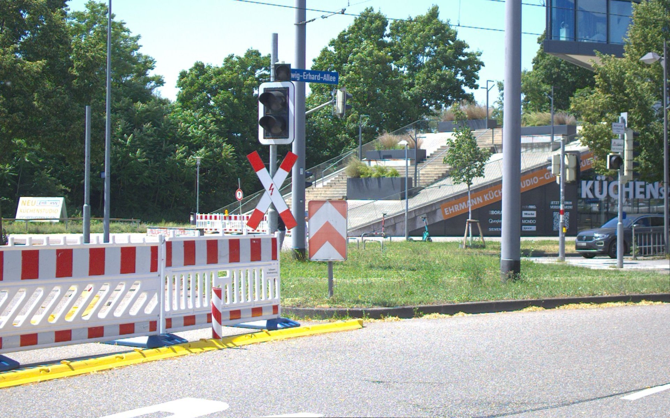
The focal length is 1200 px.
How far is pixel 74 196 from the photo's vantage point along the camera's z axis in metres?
76.5

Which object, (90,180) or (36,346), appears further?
(90,180)

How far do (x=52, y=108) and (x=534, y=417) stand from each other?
37.1 m

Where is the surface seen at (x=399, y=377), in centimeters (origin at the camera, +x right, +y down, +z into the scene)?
(57, 148, 1031)

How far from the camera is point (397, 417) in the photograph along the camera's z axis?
848cm

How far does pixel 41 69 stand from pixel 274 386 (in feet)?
115

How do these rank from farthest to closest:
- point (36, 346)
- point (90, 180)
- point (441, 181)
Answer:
1. point (90, 180)
2. point (441, 181)
3. point (36, 346)

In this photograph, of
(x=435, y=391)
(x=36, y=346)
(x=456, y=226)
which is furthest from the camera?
(x=456, y=226)

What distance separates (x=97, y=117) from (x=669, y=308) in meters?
31.8

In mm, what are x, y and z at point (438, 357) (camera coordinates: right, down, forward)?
(1026, 1483, 11663)

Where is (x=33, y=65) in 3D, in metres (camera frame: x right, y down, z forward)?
(-11.10, -5.14, 44.32)

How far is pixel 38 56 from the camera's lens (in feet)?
141

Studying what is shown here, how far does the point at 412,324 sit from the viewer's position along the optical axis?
1430 cm

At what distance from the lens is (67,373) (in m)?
9.61

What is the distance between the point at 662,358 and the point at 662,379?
1.41m

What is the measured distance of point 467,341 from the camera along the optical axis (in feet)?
42.4

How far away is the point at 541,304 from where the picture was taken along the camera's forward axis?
1638 centimetres

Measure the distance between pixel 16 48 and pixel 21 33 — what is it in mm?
1751

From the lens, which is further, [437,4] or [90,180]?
[90,180]

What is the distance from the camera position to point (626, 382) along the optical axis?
34.9 ft

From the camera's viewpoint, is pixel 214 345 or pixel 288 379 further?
pixel 214 345

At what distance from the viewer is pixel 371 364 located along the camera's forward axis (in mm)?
11094

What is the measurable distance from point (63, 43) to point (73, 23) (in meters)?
0.86
